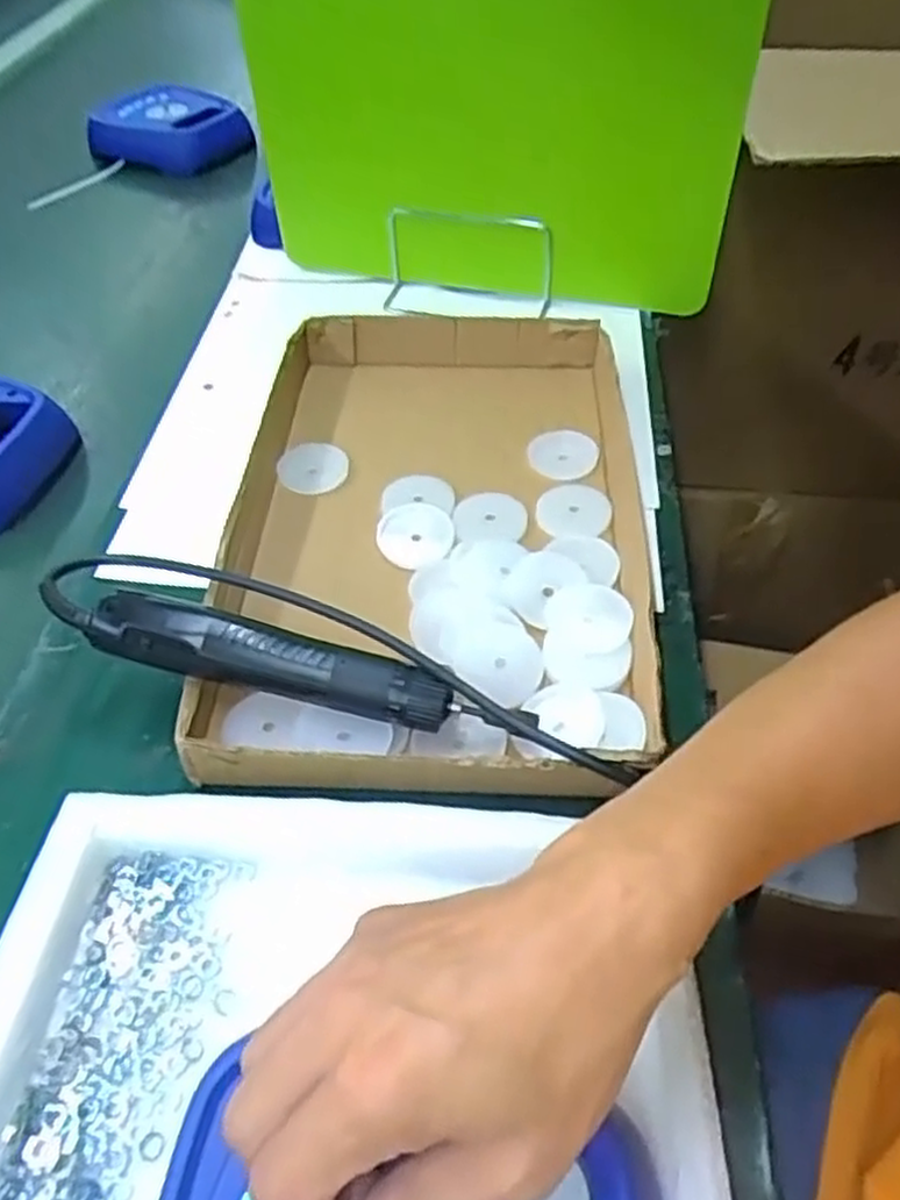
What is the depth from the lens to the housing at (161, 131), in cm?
106.1
